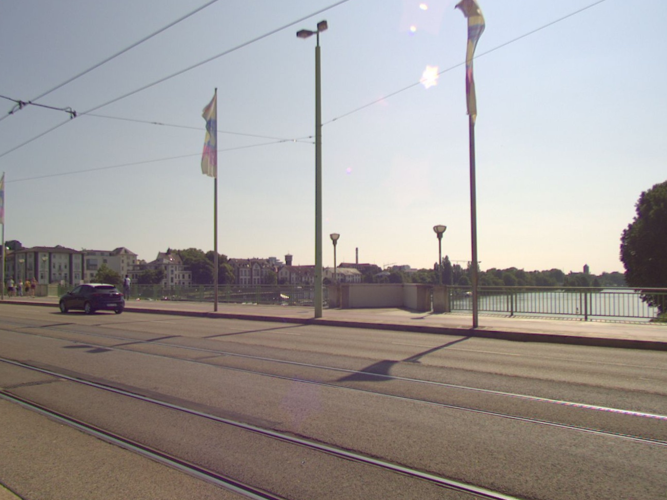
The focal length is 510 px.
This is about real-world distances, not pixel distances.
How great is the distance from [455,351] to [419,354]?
1027 millimetres

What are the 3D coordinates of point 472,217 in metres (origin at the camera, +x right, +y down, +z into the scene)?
(4.08, -0.92, 15.45)

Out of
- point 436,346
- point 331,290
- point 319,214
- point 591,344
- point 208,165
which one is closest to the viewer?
point 436,346

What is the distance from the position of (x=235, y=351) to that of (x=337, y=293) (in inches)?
570

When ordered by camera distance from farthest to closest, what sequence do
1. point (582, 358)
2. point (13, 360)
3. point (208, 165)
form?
point (208, 165) → point (582, 358) → point (13, 360)

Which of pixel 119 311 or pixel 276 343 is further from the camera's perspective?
pixel 119 311

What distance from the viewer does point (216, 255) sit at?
22712mm

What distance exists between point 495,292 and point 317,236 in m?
7.08

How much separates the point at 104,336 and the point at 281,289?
14105 mm

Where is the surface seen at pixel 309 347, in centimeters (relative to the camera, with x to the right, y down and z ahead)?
(-53, 210, 1129)

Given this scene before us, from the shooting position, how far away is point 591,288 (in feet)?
58.4

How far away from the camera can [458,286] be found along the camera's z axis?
2061 cm

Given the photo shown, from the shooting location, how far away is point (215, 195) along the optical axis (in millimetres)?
22930

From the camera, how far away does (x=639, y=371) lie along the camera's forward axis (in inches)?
336

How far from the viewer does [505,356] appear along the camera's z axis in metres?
10.1

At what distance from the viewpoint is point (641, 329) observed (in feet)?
47.1

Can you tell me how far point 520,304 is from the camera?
752 inches

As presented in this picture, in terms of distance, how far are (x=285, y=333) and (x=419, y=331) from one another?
4.12m

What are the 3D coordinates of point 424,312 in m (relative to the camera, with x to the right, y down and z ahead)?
(3.65, 2.47, 20.91)

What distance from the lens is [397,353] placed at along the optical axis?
10.6m

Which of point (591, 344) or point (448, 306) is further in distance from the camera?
point (448, 306)

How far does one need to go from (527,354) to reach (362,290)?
13.3m

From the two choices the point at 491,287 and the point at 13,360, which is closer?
the point at 13,360
